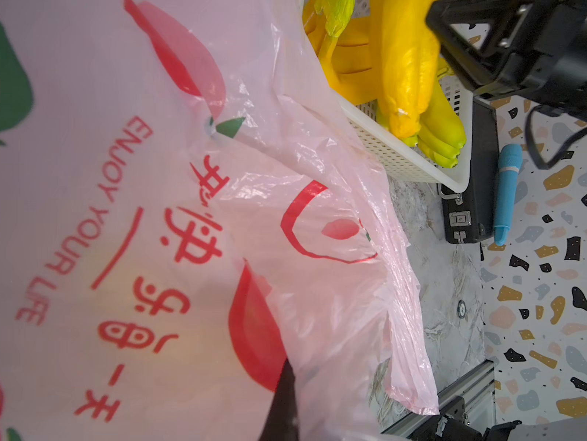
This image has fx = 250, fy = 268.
Please report the distance between the lens and the surface at [382, 412]. No need to be exact. Answer: 39 cm
Please report the distance between the lens and the surface at [570, 362]. No need to be exact. Answer: 54 cm
Please report the distance between the lens and the surface at [459, 371]. No need to be exact. Answer: 54 cm
Please report the distance between the lens and the surface at [491, 207]. No need to be exact. Answer: 55 cm
Please report the distance between the lens and the surface at [292, 353]. No need to be exact. Answer: 10 cm
Please report the distance between the lens and the surface at [499, 124]. No need to be exact. Answer: 68 cm
If I'm looking through this camera, how far away is the surface at [487, 210]? No need to be exact. Answer: 53 cm
How long would a straight line from the surface at [499, 124] to the surface at [292, 353] be? No need to be exact. Answer: 87 cm
